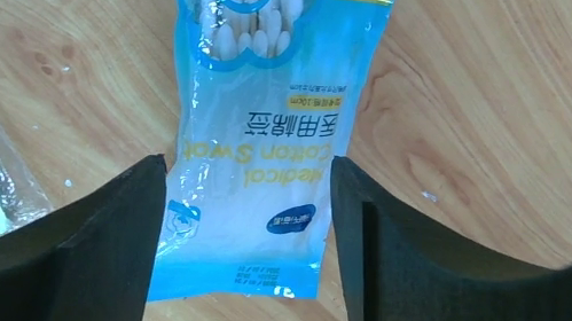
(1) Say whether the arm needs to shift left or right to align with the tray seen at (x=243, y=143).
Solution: No tray visible.
(2) Find the blue cotton swab bag. Give the pixel, then the depth in mm.
Solution: (x=277, y=83), 190 millimetres
